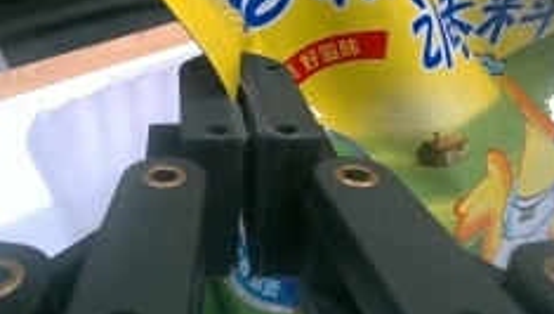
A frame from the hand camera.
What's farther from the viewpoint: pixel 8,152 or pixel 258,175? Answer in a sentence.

Of pixel 8,152 and pixel 258,175, the one with the larger depth is pixel 8,152.

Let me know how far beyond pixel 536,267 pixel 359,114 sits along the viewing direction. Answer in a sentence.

Along the optical axis, pixel 359,114 is offset behind pixel 536,267 by 2.3 in.

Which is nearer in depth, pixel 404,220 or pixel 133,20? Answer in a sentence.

Between pixel 404,220 and pixel 133,20, the one closer to the camera is pixel 404,220.

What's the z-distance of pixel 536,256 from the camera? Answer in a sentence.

The camera is separated from pixel 536,256 by 2.7 in.

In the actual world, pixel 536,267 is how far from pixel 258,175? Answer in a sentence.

The Euclidean distance from pixel 536,267 to pixel 258,175 measures 1.5 in.

